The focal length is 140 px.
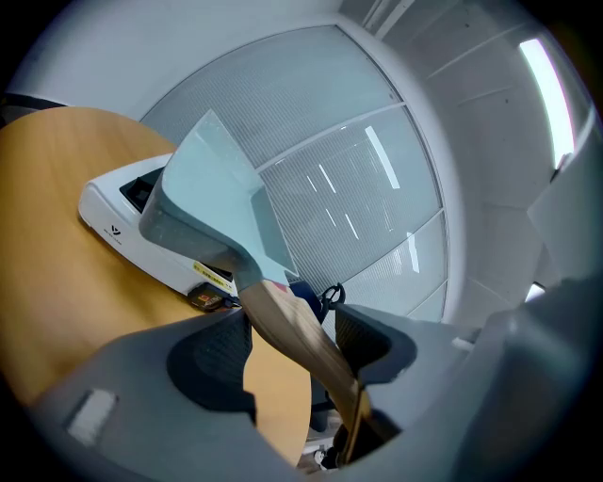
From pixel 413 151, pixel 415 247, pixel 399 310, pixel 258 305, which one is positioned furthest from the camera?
pixel 399 310

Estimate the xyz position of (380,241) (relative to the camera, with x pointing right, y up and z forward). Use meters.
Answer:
(0.657, -0.012, 1.090)

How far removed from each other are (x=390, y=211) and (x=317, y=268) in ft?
2.473

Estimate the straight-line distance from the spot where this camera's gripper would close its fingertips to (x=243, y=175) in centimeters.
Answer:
18.4

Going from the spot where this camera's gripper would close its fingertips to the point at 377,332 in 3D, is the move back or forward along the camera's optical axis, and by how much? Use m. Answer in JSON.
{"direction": "back", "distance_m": 0.060}

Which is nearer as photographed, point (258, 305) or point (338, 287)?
point (258, 305)

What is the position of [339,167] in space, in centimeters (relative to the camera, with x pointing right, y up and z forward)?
(26.9, 50.8, 90.5)

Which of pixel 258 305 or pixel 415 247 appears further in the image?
pixel 415 247

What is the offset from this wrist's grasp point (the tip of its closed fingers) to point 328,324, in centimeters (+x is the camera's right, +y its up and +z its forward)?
(25.9, -76.8, 114.0)

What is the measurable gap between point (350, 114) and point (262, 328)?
1.285 m

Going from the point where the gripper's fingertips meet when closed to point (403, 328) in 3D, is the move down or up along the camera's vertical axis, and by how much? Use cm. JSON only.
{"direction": "up", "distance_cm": 1.7}

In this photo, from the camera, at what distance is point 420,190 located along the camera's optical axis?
103.6 centimetres

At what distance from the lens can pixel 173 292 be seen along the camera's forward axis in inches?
6.88

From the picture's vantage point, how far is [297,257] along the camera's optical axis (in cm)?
102.4

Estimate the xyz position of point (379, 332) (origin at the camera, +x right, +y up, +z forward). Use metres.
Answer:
(0.033, -0.039, 0.049)

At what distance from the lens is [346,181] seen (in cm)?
93.5

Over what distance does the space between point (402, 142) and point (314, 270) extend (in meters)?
1.315

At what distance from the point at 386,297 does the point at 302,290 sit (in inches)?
37.47

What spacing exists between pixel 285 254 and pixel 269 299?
7.9 cm

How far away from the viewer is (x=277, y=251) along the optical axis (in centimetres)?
15.3

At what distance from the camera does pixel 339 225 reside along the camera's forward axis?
100.8 cm

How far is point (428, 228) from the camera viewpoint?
1149mm

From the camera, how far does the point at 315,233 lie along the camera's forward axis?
3.275 feet

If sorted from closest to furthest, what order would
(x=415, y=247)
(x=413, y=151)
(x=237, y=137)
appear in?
(x=237, y=137), (x=413, y=151), (x=415, y=247)

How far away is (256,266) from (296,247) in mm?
923

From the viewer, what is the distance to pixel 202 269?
0.579 feet

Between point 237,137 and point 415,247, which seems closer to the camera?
point 237,137
